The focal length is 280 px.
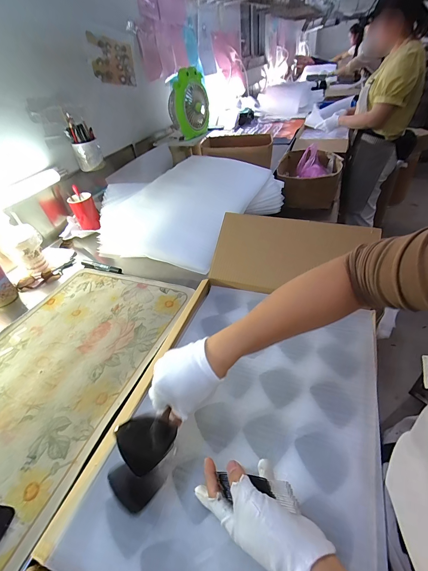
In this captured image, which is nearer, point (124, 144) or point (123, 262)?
point (123, 262)

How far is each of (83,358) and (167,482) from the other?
0.952ft

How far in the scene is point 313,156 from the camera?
1.130 meters

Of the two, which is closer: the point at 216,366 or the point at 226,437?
the point at 216,366

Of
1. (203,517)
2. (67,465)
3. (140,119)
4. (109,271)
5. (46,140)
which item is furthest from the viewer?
(140,119)

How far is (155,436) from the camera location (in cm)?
34.8

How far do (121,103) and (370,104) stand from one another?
4.416 feet

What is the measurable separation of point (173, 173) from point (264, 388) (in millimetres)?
954

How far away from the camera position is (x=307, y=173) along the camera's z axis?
1.210 meters

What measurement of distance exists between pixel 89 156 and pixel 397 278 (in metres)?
1.046

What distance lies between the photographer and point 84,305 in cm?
68.6

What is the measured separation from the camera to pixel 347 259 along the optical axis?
34.4cm

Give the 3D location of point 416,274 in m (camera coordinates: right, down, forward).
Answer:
(0.190, -0.011, 0.259)

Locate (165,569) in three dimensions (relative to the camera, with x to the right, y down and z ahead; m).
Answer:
(-0.057, 0.337, 0.327)

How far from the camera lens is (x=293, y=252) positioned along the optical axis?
65.2cm

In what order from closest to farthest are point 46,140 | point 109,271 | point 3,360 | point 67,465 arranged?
1. point 67,465
2. point 3,360
3. point 109,271
4. point 46,140

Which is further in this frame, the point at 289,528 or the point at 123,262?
the point at 123,262

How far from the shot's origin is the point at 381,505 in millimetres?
336

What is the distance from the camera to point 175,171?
114.5 centimetres

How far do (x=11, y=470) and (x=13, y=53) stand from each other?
1142 millimetres

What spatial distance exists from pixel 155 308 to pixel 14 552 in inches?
16.74

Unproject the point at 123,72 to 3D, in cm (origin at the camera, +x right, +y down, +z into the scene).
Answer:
(-39.6, -93.0, 120.1)

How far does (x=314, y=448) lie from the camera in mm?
397
